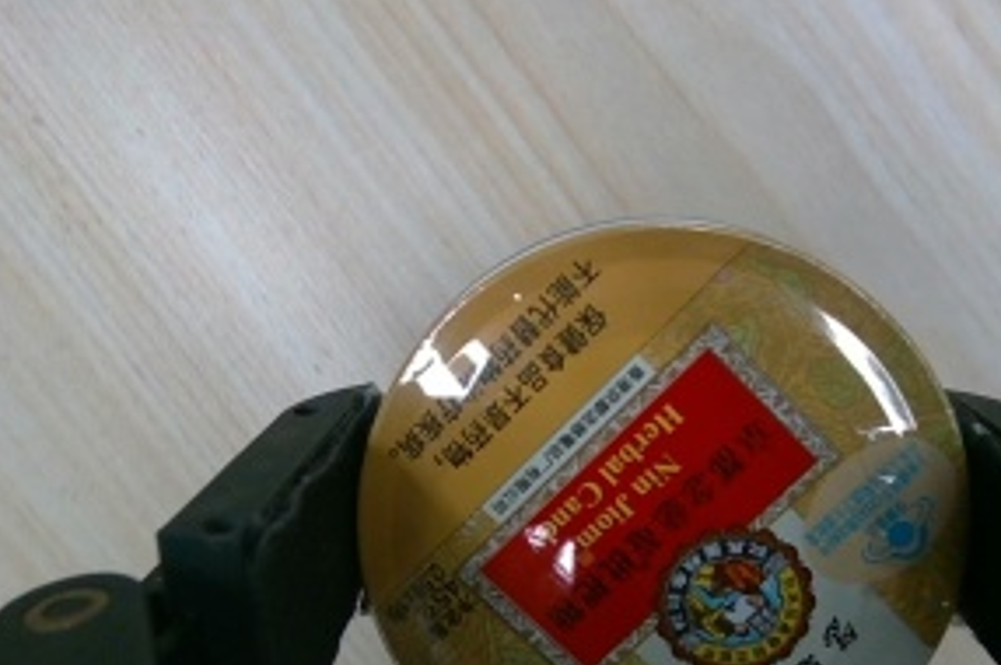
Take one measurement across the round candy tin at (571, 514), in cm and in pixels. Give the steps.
True span ≈ 6.3 cm
Endpoints: (362, 514), (960, 514)
Span in the image = 960 − 362 = 598 px
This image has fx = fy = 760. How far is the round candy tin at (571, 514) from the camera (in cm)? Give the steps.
Depth = focal length × true span ÷ span in the image = 760 × 6.3 ÷ 598 = 8.0 cm
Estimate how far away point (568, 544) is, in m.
0.078
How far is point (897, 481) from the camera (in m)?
0.078
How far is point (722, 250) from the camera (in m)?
0.076
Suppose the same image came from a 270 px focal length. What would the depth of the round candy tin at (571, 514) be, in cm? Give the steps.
Depth = focal length × true span ÷ span in the image = 270 × 6.3 ÷ 598 = 2.8 cm
